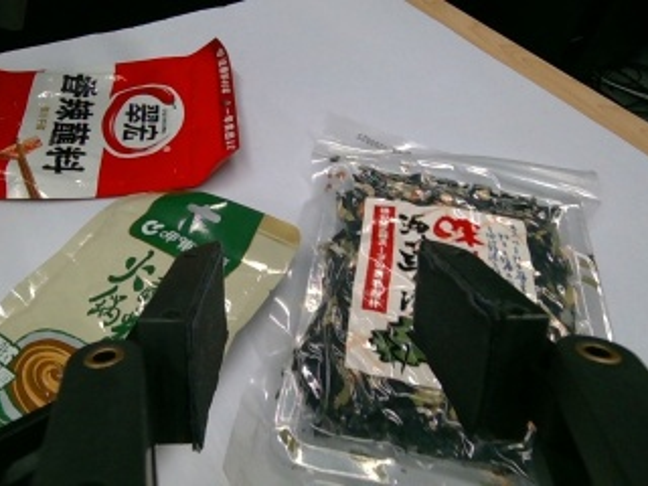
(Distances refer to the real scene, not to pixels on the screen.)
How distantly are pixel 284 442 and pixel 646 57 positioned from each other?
220.3 centimetres

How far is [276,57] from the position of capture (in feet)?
1.336

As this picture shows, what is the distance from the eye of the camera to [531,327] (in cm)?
7.2

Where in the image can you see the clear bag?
[389, 296]

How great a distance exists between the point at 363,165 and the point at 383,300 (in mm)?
111

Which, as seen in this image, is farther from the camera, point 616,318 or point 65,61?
point 65,61

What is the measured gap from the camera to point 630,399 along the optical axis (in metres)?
0.060

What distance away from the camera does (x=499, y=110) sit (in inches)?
15.05

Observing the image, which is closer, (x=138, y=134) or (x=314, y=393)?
(x=314, y=393)

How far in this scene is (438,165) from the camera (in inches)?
12.40

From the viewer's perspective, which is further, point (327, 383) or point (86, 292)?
point (86, 292)

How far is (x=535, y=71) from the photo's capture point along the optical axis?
1.480 feet

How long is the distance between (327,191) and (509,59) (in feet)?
0.961

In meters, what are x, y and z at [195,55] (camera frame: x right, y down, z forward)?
(-0.113, -0.164, 0.375)

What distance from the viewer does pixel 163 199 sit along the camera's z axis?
272 mm

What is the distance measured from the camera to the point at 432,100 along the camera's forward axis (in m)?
0.385

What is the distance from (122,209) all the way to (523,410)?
0.838 feet

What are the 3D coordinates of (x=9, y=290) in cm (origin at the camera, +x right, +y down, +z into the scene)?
(-18.2, 2.8, 23.7)
